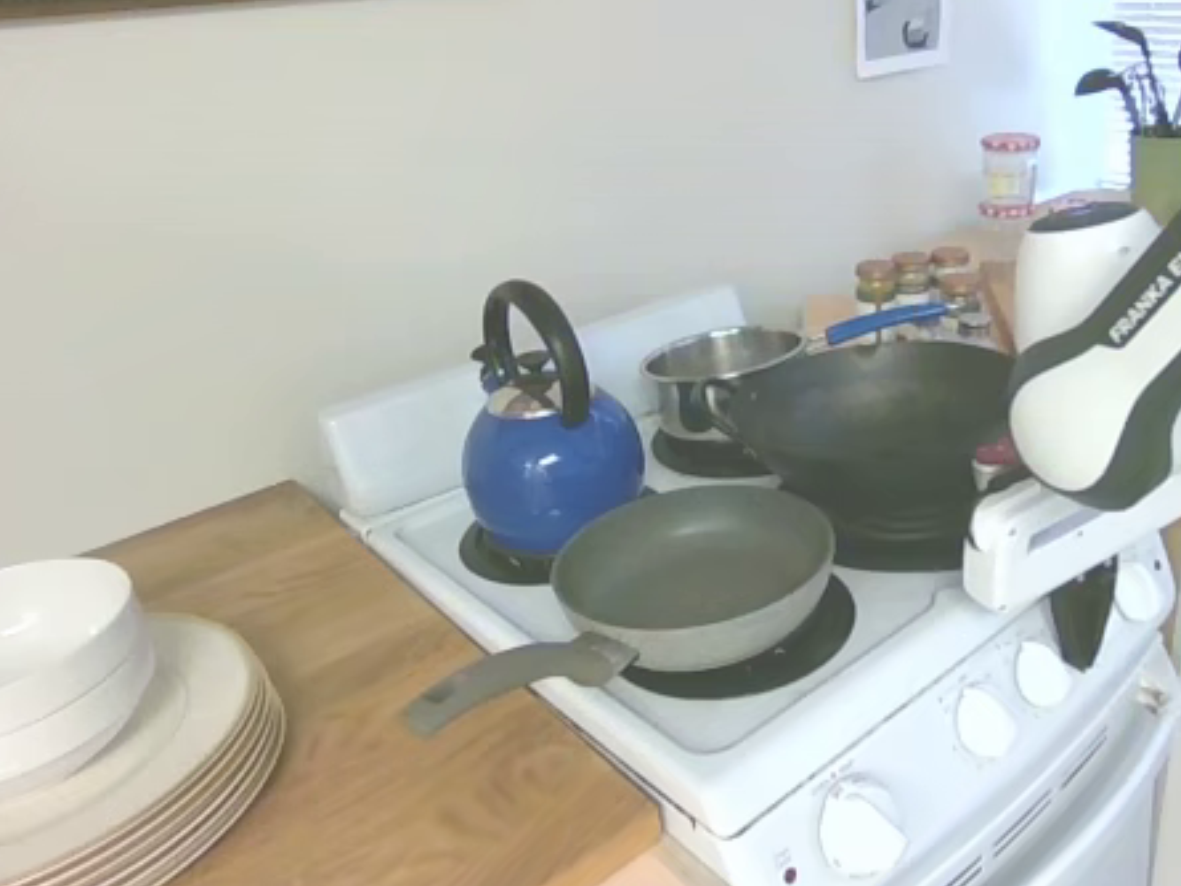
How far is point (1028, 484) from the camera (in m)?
0.691
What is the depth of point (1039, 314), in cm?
64.7
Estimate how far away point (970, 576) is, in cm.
69.9
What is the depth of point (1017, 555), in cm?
68.5
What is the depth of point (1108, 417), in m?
0.520
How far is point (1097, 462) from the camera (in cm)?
53.2
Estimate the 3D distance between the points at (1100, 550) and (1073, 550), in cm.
2.7
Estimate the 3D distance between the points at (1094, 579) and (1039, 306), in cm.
22.5
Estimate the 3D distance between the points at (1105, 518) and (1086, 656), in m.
0.119
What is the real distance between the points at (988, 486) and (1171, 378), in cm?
19.9
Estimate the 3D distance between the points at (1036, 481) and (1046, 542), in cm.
4.2
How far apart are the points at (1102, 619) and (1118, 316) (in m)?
0.341
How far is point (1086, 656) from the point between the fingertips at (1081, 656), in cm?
1.7
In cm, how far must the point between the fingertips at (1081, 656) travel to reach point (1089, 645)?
2.2
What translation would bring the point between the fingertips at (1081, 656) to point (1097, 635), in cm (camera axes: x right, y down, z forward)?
0.6, -2.0, -1.7
